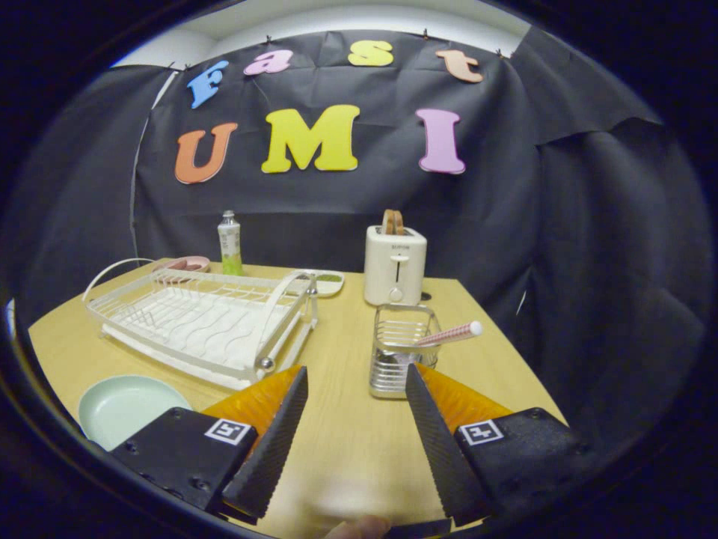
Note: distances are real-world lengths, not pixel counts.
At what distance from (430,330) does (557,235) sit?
702 millimetres

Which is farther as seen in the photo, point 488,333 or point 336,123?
point 336,123

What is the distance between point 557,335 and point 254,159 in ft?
4.105

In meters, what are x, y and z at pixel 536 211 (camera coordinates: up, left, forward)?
(0.264, -0.683, 0.715)

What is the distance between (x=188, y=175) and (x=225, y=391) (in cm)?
97.6

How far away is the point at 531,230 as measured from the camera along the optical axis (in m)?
0.746

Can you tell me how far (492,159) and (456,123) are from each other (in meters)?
0.200

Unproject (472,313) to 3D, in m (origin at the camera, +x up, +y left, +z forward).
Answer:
(-0.116, -0.265, 0.512)

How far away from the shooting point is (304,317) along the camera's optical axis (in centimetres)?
43.6

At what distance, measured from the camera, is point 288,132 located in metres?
0.700

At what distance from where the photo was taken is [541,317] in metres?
0.669

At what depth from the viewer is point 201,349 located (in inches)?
11.18

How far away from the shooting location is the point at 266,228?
0.802 m

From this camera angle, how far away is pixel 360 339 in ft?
1.252

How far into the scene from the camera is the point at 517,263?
79.4cm

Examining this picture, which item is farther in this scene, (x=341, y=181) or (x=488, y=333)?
(x=341, y=181)

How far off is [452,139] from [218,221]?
92.6cm

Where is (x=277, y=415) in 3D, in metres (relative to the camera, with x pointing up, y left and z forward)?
(-0.073, 0.036, 0.082)

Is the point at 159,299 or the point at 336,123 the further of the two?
the point at 336,123

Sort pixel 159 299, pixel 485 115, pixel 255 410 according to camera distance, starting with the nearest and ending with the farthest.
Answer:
pixel 255 410 < pixel 159 299 < pixel 485 115

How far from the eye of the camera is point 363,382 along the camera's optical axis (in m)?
0.274

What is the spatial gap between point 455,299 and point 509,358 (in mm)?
289

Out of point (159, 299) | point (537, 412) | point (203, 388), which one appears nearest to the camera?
point (537, 412)
